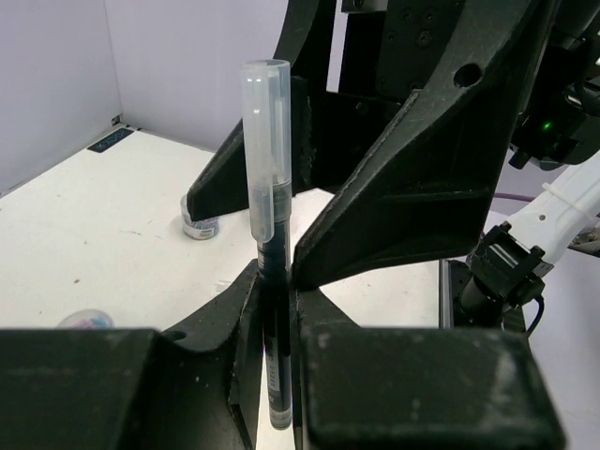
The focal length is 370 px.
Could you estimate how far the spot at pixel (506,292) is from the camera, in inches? 17 inches
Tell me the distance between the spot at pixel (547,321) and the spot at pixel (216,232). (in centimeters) 53 centimeters
